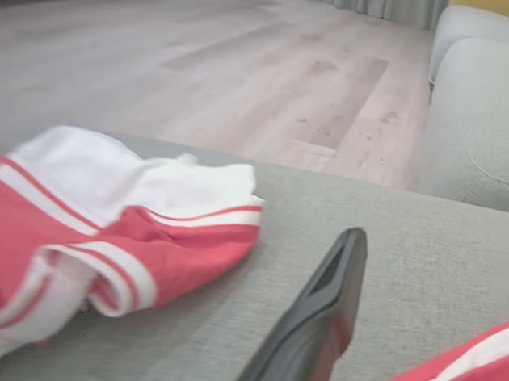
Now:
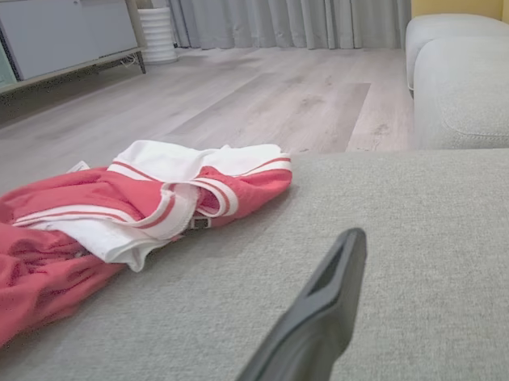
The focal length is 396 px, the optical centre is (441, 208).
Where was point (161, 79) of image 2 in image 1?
[172, 0]
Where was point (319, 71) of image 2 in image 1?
[340, 34]
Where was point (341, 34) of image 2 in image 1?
out of view
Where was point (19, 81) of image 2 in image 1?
out of view
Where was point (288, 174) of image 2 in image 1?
[252, 232]
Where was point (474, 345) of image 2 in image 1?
out of view
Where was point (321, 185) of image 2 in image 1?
[297, 250]
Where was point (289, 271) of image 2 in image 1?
out of view
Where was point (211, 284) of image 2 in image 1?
out of view
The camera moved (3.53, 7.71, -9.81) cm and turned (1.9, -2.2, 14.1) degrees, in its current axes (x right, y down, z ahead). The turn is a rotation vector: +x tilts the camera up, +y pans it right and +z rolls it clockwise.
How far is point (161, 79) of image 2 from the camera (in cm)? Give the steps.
Same point in image 1: (172, 0)
Lens distortion: too large to triangulate
Depth ≈ 237.0 cm
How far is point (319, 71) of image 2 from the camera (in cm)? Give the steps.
Same point in image 1: (340, 34)
Lens distortion: small
With the camera's turn undone = (340, 34) rotated by (-1.9, 2.2, -14.1) degrees = (320, 78)
Shift in y = 78 - 71 = 7 px, too small to triangulate
Depth ≈ 260.6 cm
